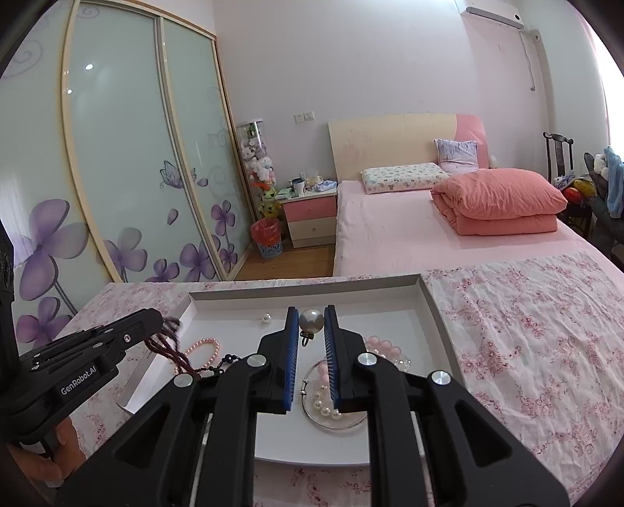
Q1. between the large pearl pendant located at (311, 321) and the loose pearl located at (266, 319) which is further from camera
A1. The loose pearl

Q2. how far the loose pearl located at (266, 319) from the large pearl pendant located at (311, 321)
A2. 18.5 cm

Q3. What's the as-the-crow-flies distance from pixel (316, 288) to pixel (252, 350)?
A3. 10.9 cm

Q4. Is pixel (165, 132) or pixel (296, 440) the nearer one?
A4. Pixel (296, 440)

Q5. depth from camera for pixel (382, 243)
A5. 104.5 cm

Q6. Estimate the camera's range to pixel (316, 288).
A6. 29.8 cm

